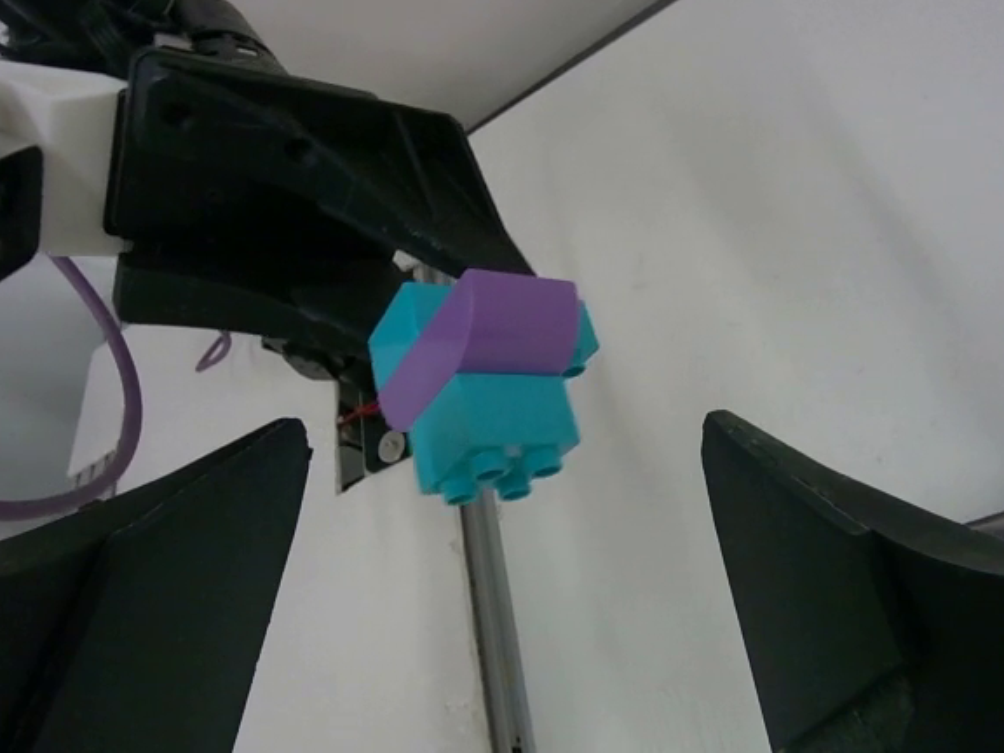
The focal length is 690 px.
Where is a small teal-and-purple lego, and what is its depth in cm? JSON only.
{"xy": [476, 356], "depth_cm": 16.6}
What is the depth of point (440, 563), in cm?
53.4
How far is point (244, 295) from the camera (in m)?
0.22
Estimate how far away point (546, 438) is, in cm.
16.9
